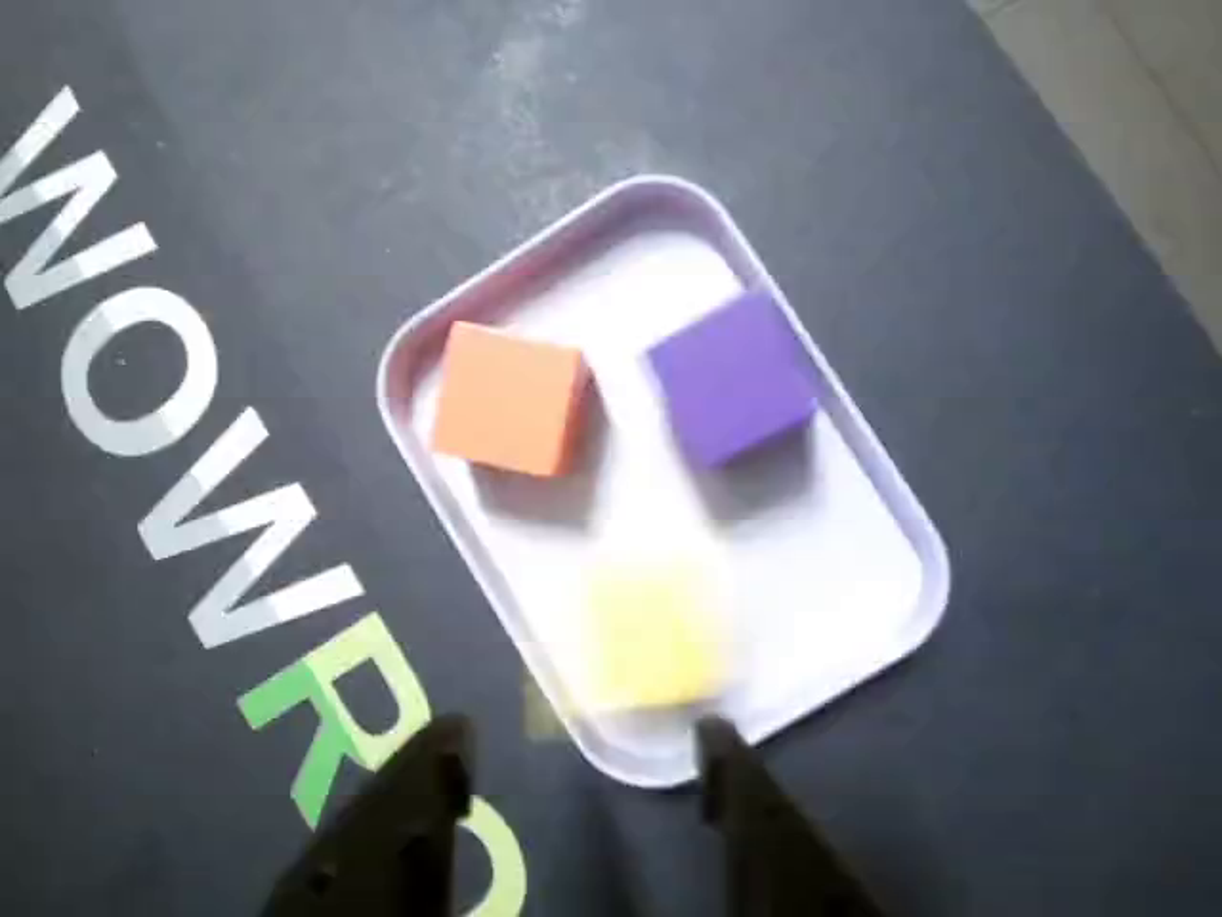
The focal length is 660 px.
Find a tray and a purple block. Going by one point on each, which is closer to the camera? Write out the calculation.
Tray: at (829, 545), depth ~ 13.6 cm
Purple block: at (736, 373), depth ~ 11.2 cm
Compare the depths: 11.2 < 13.6
Closer to the camera: purple block
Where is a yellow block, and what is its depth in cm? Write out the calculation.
Position in the image: (655, 629)
Edge pixels: (653, 563), (660, 706)
Size in the image = sqrt((660 - 653)**2 + (706 - 563)**2) = 143 px
True size ~ 3.0 cm
Distance = focal length * true size / size in the image = 660 * 3.0 / 143 = 13.8 cm
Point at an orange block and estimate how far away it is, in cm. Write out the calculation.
Position in the image: (510, 390)
Edge pixels: (495, 467), (523, 338)
Size in the image = sqrt((523 - 495)**2 + (467 - 338)**2) = 132 px
True size ~ 2.3 cm
Distance = focal length * true size / size in the image = 660 * 2.3 / 132 = 11.5 cm
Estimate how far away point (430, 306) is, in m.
0.131
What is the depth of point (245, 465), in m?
0.146
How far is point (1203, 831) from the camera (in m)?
0.134
